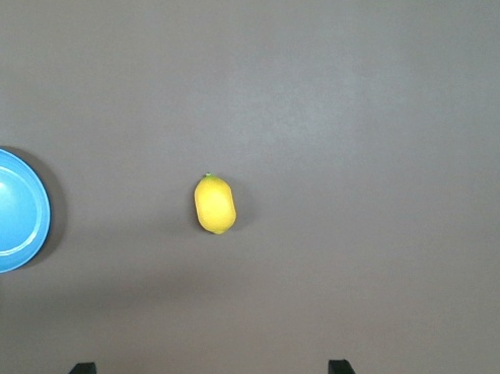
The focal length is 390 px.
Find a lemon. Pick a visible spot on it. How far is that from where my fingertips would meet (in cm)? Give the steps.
Where the fingertips would meet: pixel (213, 366), depth ~ 16.4 cm
Lemon: pixel (213, 196), depth ~ 57.0 cm
Ahead = object depth - fingertip depth = 57.0 - 16.4 = 40.6 cm
Right of the fingertips ~ -2.7 cm
Down from the fingertips ~ -10.0 cm
Total distance = sqrt(ahead**2 + right**2 + down**2) = sqrt(40.6**2 + (-2.7)**2 + (-10.0)**2) = 41.9 cm
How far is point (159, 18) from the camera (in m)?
0.58
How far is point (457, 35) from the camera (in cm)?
59.5
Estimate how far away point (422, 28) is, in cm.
59.1
